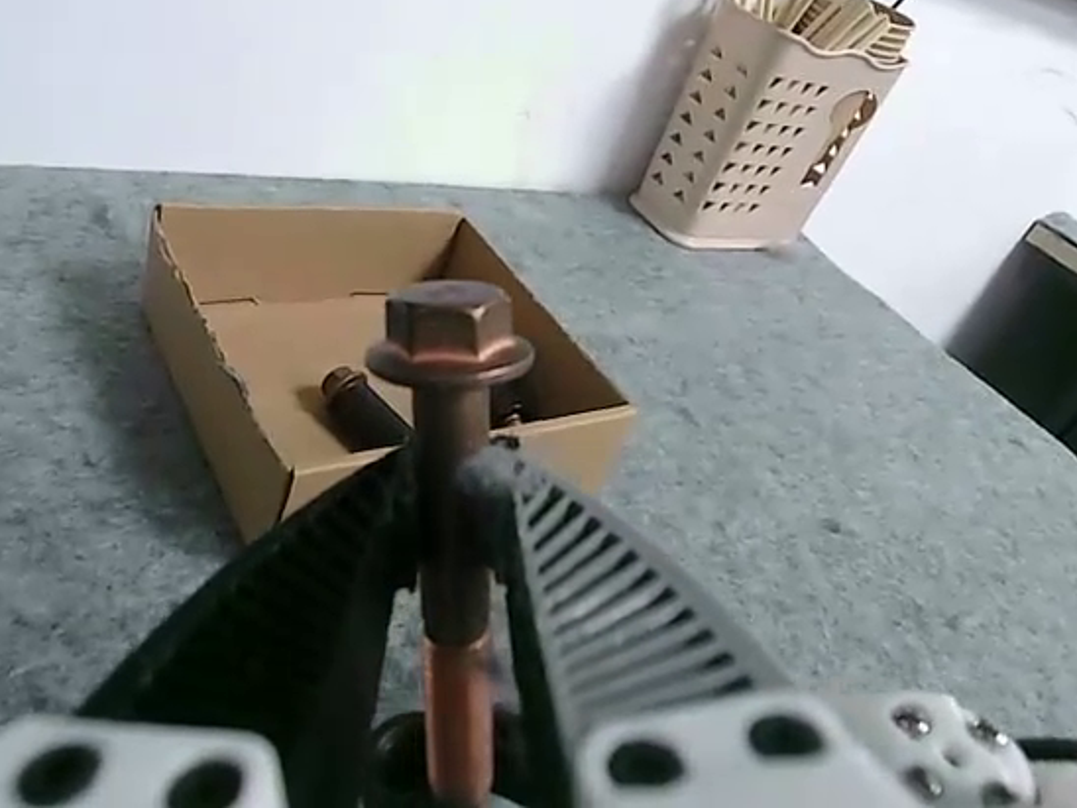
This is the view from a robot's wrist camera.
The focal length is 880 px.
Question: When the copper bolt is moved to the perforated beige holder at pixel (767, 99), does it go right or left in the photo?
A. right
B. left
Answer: A

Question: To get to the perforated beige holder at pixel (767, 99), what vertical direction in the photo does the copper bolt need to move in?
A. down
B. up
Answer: B

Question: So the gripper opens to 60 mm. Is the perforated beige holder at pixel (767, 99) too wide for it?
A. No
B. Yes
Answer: B

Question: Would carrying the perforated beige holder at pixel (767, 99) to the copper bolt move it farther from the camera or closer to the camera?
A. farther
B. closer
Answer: B

